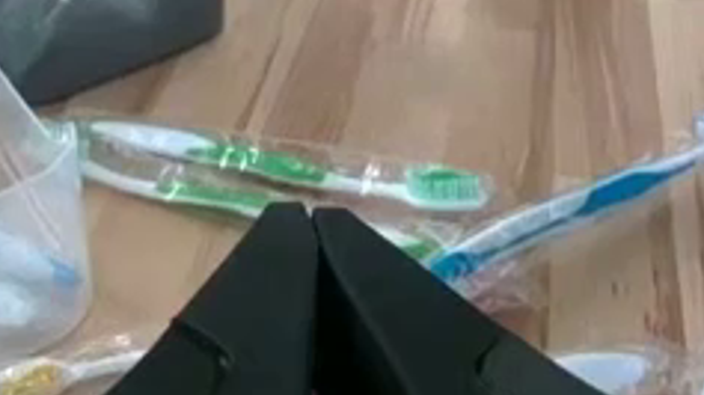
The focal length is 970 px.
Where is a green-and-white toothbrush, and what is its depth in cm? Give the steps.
Pixel: (426, 185)
Edge pixels: (108, 142), (488, 195)
Apparent size = √((488 − 108)² + (195 − 142)²) = 384 px
Actual size ≈ 16.5 cm
Depth = focal length × actual size / apparent size = 970 × 16.5 / 384 = 41.7 cm
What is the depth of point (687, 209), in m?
0.367
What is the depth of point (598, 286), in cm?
34.3
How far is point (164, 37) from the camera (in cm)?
48.1
